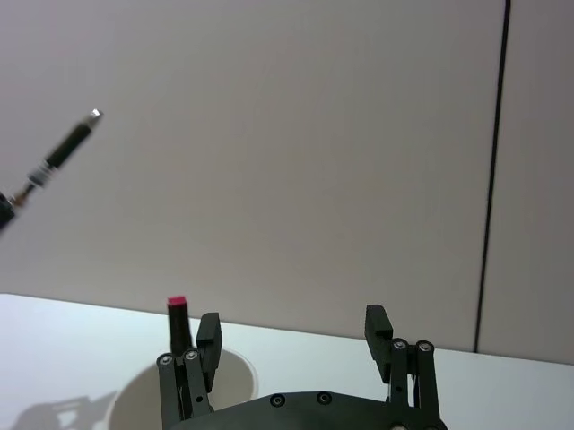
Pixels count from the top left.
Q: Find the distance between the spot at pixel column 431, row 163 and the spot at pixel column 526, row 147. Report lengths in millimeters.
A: 74 millimeters.
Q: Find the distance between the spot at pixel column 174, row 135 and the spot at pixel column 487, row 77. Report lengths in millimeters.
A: 314 millimeters.
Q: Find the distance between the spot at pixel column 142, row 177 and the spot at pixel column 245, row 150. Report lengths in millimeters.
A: 150 millimeters.
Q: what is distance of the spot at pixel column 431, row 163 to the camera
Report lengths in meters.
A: 0.322 meters.
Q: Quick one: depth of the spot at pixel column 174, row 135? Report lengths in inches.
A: 15.8 inches.
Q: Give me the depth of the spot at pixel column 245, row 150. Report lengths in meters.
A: 0.379 meters.
